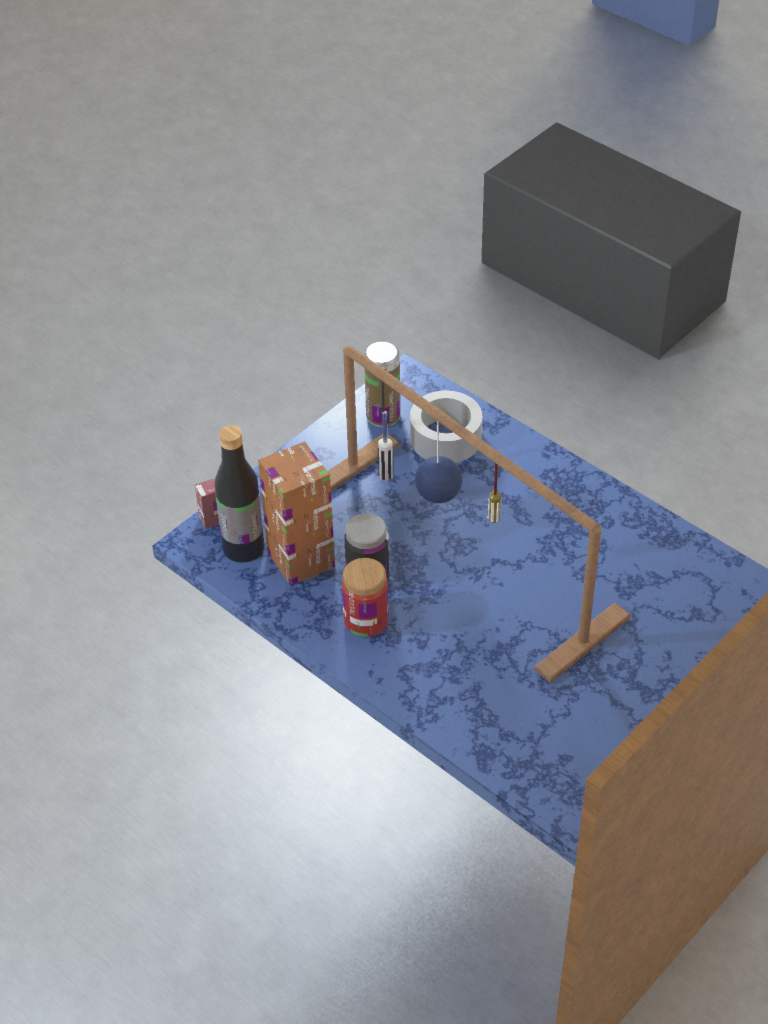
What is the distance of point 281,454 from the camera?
7.597 feet

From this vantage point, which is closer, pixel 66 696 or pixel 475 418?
pixel 475 418

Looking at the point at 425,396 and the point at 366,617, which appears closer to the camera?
the point at 366,617

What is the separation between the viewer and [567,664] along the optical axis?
229.1 cm

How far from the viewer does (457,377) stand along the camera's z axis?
362.3 cm

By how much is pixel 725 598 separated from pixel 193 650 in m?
1.131

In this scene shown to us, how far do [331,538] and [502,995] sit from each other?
0.815 m

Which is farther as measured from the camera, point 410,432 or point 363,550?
point 410,432

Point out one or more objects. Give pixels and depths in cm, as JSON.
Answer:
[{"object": "ball", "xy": [438, 479], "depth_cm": 235.4}]

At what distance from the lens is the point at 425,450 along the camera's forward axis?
2557 mm

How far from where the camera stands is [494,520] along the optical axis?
2.322 metres

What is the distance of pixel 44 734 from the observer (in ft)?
9.901

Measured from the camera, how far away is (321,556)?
239.7 cm

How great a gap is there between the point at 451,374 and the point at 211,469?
0.563m

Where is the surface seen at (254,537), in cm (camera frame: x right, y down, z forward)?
(-18.3, 3.6, 240.9)

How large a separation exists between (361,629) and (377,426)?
41.5 centimetres

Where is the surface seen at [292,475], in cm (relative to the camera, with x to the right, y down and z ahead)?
(-12.3, -4.9, 228.8)

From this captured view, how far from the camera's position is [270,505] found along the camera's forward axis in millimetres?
2341
